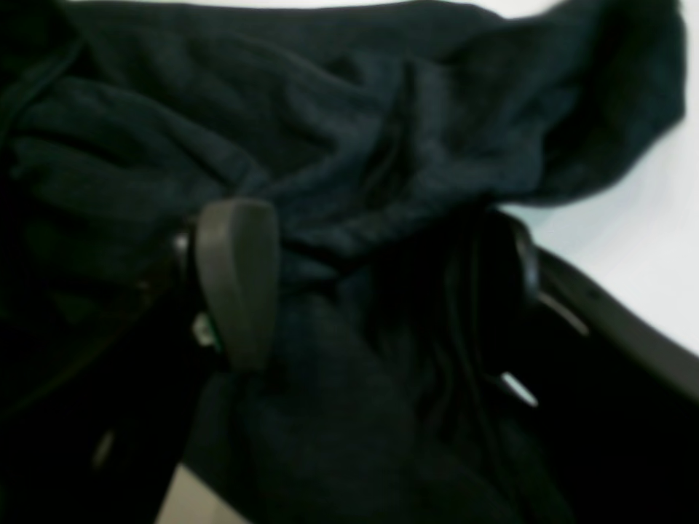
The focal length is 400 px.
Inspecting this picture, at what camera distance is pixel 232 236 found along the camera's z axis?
8.0 centimetres

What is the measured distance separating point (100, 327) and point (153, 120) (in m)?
0.083

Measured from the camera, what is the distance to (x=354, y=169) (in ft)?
0.373

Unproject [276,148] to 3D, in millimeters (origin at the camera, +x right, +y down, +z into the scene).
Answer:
(-22, -34, 120)

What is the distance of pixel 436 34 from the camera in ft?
0.381

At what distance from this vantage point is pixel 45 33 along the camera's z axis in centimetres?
14.2

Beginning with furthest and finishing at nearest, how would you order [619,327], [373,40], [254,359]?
1. [373,40]
2. [254,359]
3. [619,327]

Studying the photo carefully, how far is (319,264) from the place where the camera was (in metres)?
0.106

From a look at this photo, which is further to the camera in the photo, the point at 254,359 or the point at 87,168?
the point at 87,168

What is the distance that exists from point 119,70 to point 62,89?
1.9 centimetres

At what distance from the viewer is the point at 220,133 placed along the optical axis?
0.409 ft

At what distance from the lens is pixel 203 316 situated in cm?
8.5

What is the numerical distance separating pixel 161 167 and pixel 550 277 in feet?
0.373

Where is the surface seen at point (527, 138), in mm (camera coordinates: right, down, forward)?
(46, -32, 101)

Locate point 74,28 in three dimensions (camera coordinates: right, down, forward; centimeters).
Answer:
(-9.4, -8.0, 14.0)

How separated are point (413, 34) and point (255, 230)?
7.8cm

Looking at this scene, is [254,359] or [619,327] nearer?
[619,327]

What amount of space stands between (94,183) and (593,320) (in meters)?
0.136

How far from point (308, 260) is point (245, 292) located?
27mm

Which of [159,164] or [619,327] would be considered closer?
[619,327]

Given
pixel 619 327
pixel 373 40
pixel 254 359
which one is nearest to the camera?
pixel 619 327

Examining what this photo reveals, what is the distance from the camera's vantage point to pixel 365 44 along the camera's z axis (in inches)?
4.73

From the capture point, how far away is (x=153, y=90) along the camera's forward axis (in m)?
0.132
